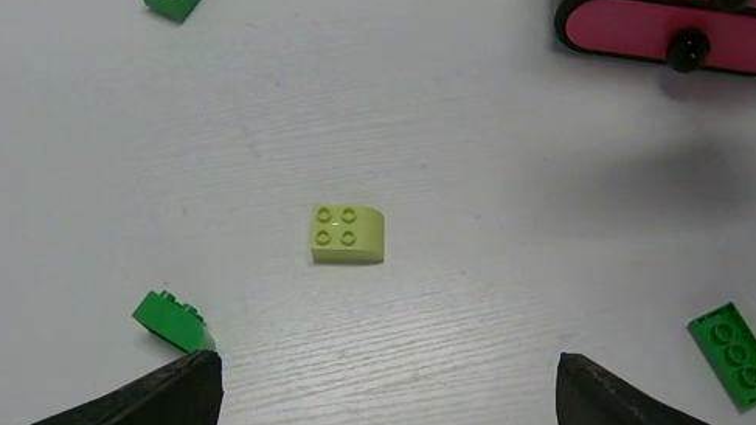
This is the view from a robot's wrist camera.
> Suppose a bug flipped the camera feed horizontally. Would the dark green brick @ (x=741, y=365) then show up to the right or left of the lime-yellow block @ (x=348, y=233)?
left
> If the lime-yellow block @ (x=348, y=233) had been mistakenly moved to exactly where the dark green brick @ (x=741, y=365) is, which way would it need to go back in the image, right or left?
left
